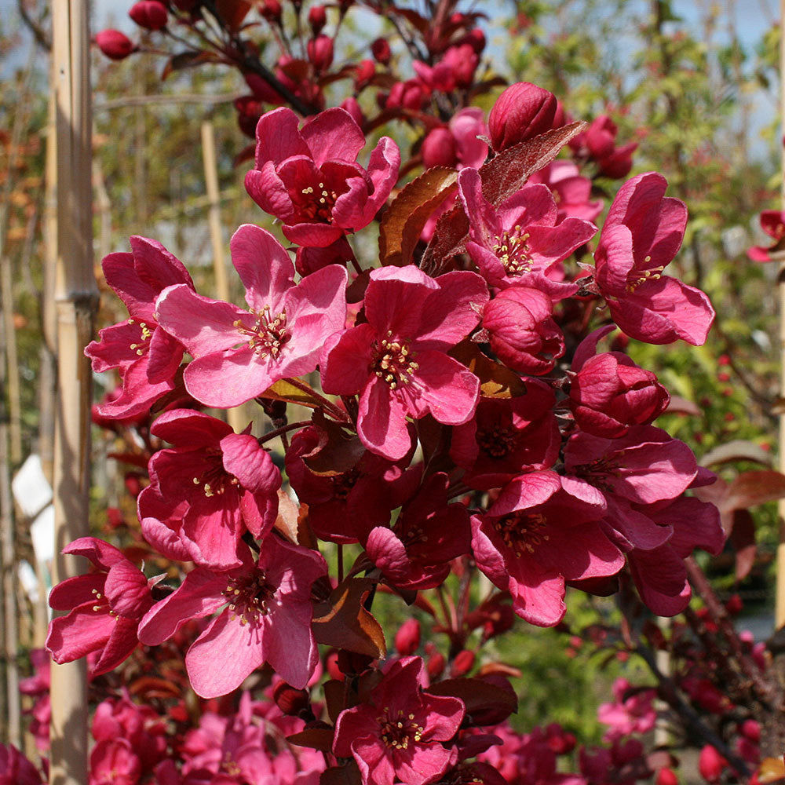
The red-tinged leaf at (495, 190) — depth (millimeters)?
264
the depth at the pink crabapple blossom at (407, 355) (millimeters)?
256
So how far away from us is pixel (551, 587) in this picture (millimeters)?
255
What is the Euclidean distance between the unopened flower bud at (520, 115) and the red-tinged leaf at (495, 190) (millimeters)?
20
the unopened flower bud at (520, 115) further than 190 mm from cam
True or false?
true
